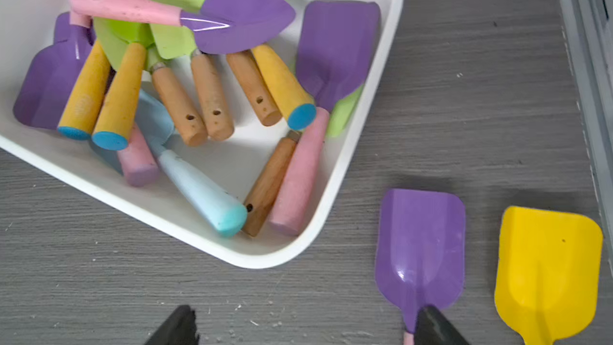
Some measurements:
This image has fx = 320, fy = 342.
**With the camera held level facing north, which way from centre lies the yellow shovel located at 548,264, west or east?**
East.

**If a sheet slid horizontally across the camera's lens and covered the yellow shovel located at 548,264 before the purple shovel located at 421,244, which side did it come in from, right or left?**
Right.

